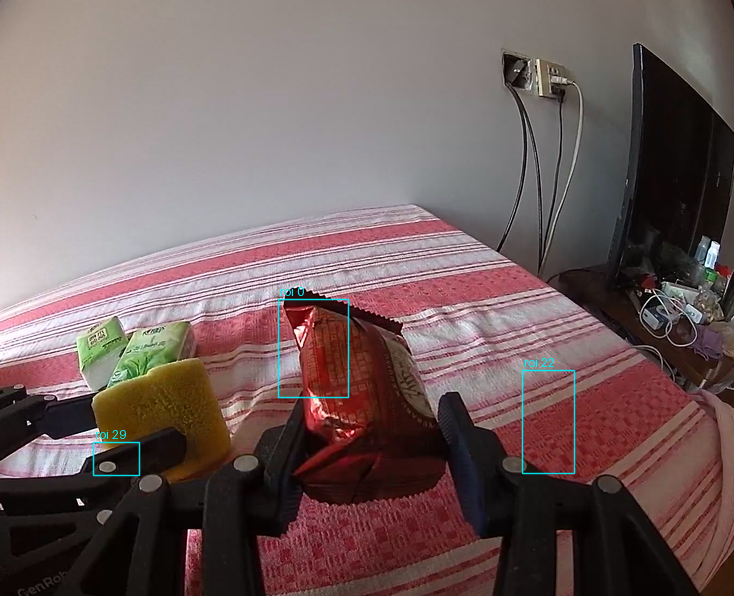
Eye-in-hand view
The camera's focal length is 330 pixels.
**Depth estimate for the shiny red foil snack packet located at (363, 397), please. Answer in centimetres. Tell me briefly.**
Depth: 9.1 cm.

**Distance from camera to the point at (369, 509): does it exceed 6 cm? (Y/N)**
Y

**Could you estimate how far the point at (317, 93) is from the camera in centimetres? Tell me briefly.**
43.1 cm from the camera.

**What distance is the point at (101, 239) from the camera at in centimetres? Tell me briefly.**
42.3 cm.

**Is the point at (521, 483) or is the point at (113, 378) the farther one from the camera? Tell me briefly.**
My answer is the point at (113, 378).

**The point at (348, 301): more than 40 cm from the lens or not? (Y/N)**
N

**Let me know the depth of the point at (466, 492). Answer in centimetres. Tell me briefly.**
Its depth is about 7.3 cm.

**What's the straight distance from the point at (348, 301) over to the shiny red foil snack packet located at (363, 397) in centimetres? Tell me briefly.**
Somewhere around 18.8 cm.

